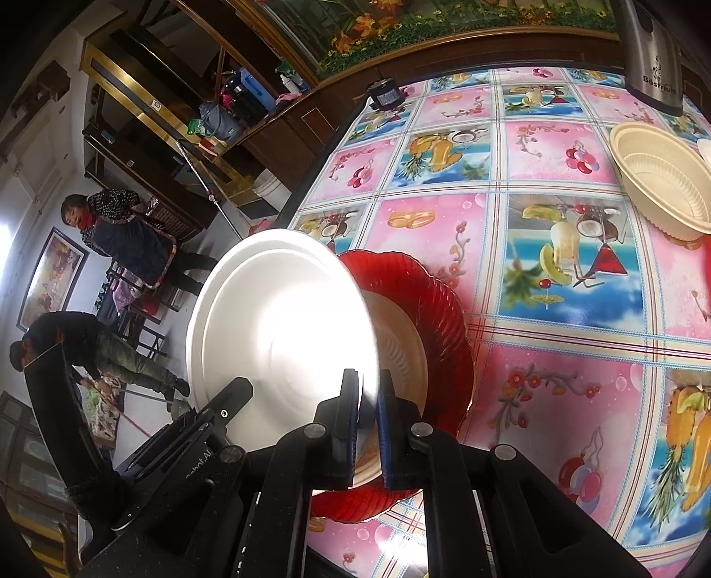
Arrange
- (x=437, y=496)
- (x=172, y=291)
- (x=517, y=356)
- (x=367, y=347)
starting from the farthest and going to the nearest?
(x=172, y=291)
(x=517, y=356)
(x=367, y=347)
(x=437, y=496)

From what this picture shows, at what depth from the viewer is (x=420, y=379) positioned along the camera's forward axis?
14.8cm

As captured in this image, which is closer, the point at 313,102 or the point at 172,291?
the point at 313,102

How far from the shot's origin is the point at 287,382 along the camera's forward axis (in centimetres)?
18.6

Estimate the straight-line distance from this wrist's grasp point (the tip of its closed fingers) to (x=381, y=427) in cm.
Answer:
4.5

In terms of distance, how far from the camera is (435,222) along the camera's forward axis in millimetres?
251

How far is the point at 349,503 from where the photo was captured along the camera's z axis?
127mm

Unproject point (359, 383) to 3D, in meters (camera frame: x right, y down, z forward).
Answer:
(-0.002, 0.033, 0.113)

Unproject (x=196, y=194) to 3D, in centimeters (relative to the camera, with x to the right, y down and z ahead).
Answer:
(-226.4, -151.9, 299.1)

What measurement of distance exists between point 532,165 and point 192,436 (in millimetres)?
358

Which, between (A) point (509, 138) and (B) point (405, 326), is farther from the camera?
(A) point (509, 138)

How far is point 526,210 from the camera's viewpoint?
0.664ft

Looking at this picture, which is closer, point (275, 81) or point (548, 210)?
point (548, 210)

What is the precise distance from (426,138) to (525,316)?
0.288 metres

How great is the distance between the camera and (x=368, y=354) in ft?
0.363

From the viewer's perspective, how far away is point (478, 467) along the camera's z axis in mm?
67

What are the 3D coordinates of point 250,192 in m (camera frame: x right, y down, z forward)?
(-0.891, -0.899, 1.906)

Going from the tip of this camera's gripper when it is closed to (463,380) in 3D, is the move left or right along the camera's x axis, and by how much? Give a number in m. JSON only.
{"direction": "right", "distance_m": 0.052}

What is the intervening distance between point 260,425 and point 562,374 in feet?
0.696

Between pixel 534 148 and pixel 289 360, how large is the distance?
0.327m

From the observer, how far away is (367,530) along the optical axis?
0.149 meters

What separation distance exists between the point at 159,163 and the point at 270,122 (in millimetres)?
2915

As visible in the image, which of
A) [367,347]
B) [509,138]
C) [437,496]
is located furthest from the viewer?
[509,138]

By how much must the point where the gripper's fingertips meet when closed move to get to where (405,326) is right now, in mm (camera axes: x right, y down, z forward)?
(24, -25, 34)

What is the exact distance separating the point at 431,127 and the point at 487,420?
38.0 cm

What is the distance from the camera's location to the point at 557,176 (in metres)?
0.197

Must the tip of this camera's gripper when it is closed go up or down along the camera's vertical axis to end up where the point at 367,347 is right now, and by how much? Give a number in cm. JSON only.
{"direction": "up", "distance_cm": 2.0}
